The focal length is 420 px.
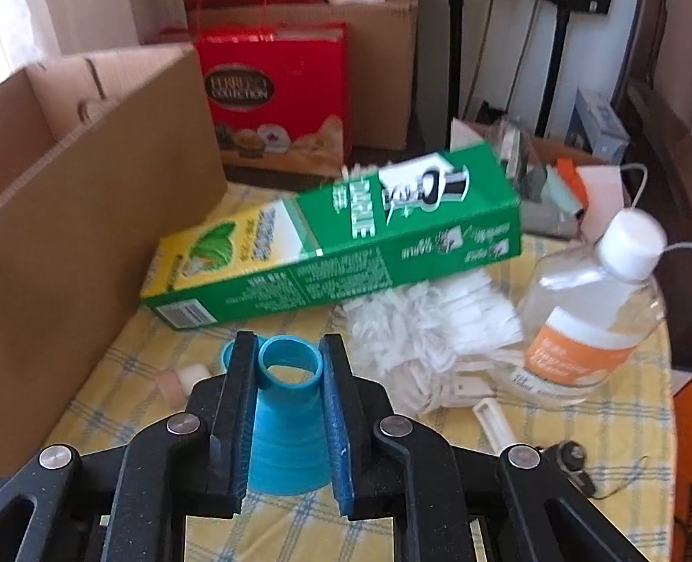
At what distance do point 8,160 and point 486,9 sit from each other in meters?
0.940

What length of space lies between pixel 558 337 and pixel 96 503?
202 mm

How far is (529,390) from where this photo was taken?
0.770 feet

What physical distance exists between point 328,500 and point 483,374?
112mm

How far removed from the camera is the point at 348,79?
62.8 cm

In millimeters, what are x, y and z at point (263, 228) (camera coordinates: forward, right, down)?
(251, -50, -32)

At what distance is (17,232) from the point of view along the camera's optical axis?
16.4 centimetres

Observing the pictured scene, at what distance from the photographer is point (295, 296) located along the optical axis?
0.247 metres

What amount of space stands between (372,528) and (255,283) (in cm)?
15.4

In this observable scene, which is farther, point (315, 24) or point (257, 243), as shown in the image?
point (315, 24)

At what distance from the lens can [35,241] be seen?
17.8 centimetres

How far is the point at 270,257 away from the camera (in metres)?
0.233

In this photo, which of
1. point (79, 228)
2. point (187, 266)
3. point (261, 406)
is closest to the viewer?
point (261, 406)

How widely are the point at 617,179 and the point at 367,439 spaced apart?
76.7 centimetres

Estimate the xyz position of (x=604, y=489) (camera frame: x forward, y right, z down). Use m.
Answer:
(0.205, 0.165, 0.133)

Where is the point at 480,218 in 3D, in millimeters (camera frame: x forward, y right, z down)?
(204, 69, -30)

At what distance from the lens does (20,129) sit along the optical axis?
13.25 inches

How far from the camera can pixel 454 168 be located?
225 mm

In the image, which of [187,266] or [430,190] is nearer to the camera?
[430,190]

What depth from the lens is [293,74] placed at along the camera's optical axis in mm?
545

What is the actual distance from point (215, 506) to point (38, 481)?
0.033 metres

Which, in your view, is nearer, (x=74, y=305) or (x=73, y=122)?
(x=74, y=305)

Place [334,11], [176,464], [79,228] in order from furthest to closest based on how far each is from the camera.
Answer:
[334,11] → [79,228] → [176,464]
